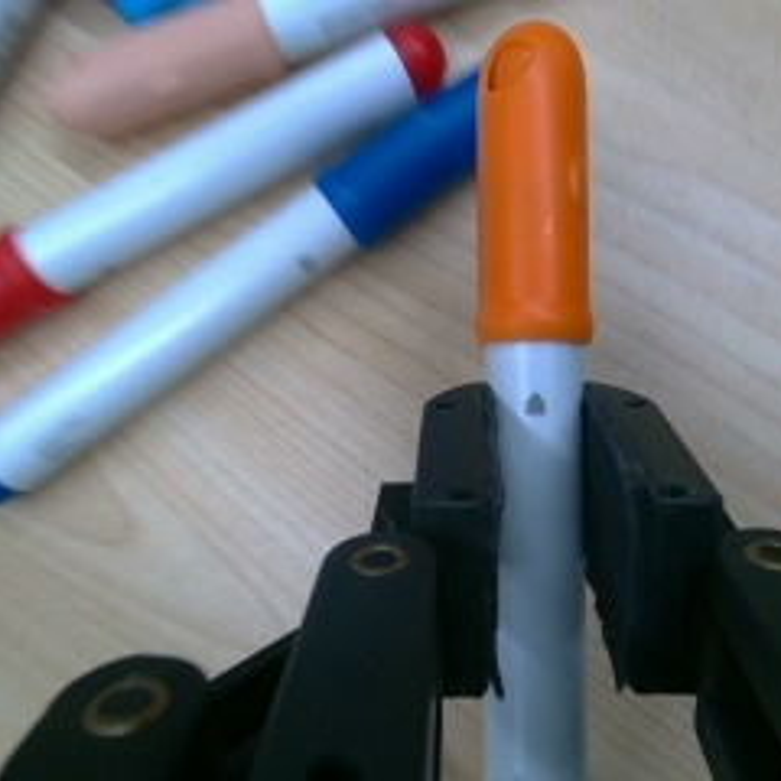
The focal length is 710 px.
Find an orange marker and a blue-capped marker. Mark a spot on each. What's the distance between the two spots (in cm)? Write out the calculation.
Orange marker: pixel (535, 327), depth ~ 9.4 cm
Blue-capped marker: pixel (405, 167), depth ~ 13.6 cm
Offset across the image ~ 4.1 cm
Depth offset = 13.6 - 9.4 = 4.2 cm
Straight-line distance = sqrt(offset across the image**2 + depth offset**2) = sqrt(4.1**2 + 4.2**2) = 5.9 cm
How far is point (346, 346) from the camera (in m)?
0.14
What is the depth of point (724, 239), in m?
0.15
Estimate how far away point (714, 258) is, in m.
0.15
